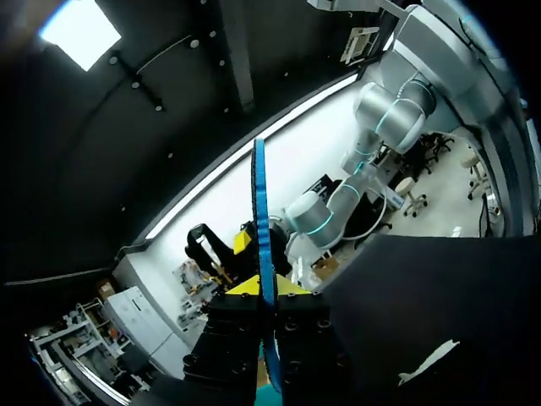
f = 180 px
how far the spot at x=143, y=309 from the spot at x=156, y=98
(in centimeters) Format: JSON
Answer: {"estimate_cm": 323.8}
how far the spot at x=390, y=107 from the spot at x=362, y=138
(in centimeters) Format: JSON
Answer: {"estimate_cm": 18.5}
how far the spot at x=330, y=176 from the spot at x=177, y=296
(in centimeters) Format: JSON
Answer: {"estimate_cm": 394.0}
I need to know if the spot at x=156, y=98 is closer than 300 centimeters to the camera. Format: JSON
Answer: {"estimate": true}
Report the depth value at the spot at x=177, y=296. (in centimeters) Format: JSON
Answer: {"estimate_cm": 305.4}
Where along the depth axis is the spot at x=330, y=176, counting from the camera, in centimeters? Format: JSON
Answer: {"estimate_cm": 325.1}
